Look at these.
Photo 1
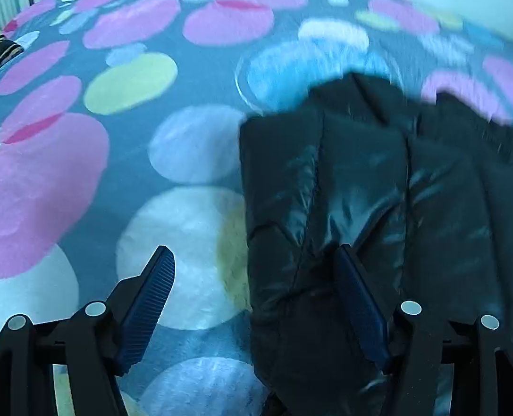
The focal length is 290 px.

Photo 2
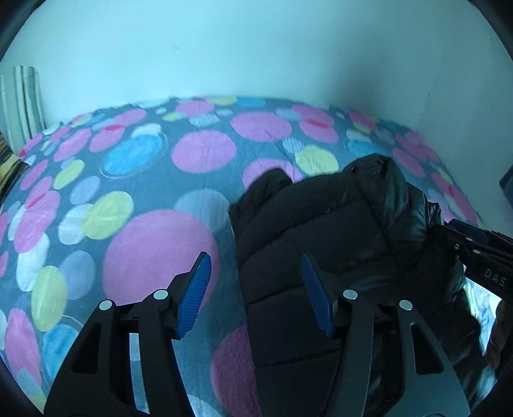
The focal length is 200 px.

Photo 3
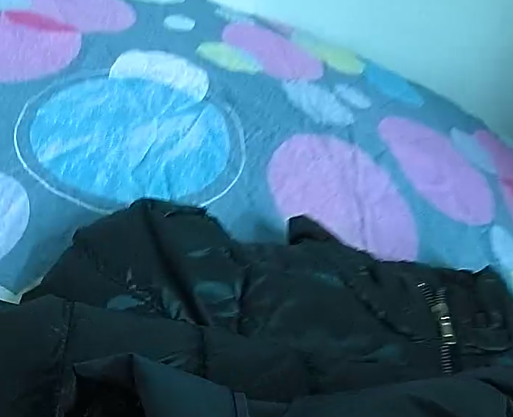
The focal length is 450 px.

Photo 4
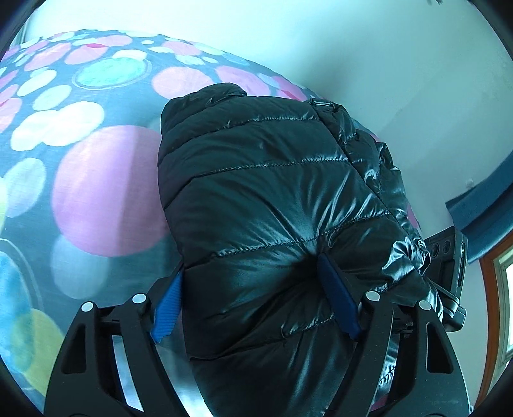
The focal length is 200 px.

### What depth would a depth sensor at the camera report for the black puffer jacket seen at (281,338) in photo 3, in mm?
Approx. 193 millimeters.

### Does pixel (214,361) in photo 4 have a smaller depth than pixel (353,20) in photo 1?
Yes.

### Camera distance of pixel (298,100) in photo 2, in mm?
Approx. 629 millimeters.

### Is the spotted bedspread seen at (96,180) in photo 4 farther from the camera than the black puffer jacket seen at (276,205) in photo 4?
Yes.

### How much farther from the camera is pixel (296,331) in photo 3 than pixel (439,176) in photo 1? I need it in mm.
67 millimeters.

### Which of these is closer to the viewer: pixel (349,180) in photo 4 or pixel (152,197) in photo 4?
Pixel (349,180) in photo 4.

